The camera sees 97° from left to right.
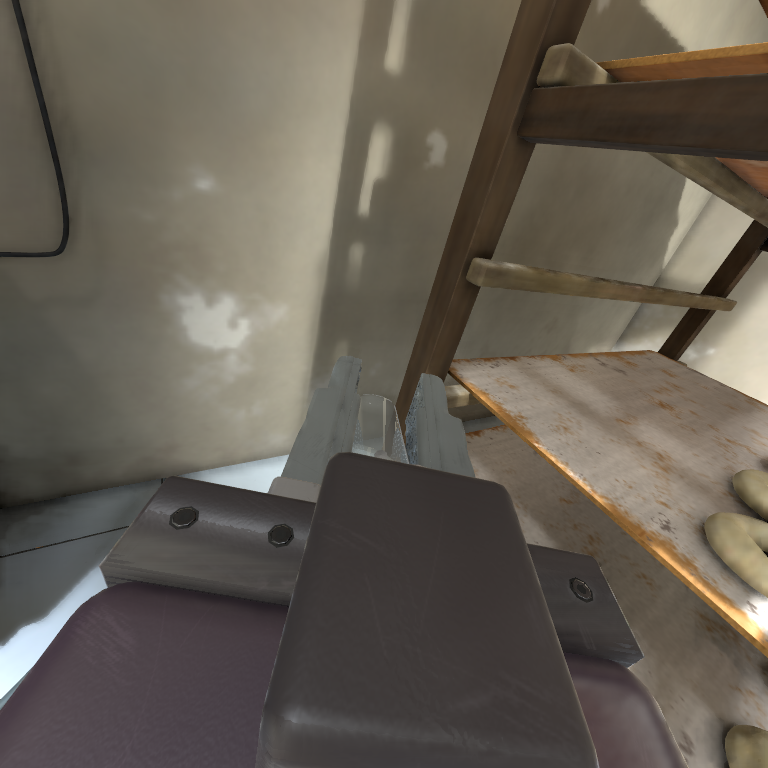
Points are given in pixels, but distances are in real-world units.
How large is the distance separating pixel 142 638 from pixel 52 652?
10 mm

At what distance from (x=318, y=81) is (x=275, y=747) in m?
0.696

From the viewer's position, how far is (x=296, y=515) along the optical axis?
0.222ft

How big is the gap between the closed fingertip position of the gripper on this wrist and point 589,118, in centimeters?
27.6

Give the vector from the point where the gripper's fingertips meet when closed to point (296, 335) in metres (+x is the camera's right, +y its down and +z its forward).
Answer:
(-0.190, -0.108, 0.577)

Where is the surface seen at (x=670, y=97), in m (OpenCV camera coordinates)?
(0.183, -0.183, 0.217)

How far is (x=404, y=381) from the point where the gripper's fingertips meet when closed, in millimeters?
324

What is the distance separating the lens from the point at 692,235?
49.92 inches

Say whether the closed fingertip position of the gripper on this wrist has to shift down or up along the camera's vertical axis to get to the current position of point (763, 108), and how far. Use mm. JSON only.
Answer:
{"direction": "up", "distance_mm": 153}

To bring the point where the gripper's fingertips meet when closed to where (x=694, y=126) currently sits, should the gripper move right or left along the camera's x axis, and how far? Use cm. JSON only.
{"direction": "right", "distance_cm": 19.0}

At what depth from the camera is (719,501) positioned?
376 mm

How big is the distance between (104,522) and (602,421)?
0.901 meters

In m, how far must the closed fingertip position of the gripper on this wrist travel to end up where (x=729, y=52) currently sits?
0.333

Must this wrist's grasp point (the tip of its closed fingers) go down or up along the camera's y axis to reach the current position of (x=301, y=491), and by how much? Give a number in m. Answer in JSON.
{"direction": "down", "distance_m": 0.023}

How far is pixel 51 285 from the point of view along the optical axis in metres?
0.498

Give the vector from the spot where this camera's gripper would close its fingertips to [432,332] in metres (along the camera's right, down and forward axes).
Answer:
(0.060, -0.067, 0.262)

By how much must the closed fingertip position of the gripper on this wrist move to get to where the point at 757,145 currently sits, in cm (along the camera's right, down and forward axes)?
(20.6, -13.5, 2.9)

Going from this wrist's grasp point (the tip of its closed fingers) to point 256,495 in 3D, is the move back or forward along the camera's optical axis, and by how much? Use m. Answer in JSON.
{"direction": "back", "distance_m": 0.089}

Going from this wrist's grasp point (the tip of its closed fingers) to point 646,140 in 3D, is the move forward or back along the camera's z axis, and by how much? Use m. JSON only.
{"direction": "forward", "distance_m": 0.071}

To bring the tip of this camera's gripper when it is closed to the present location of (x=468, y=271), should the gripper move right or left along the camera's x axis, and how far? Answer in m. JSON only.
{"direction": "right", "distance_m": 0.092}
